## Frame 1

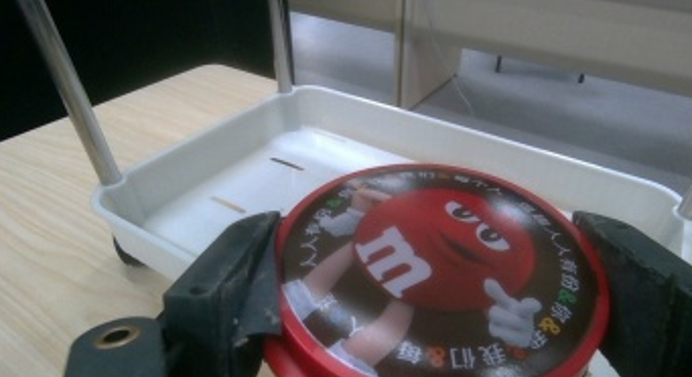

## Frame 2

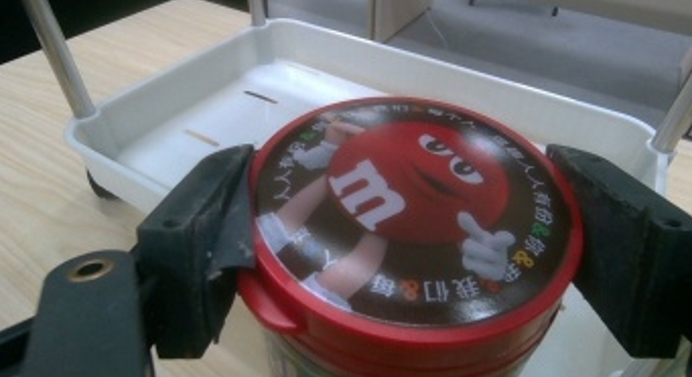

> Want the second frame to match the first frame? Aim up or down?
up
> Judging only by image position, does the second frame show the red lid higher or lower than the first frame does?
higher
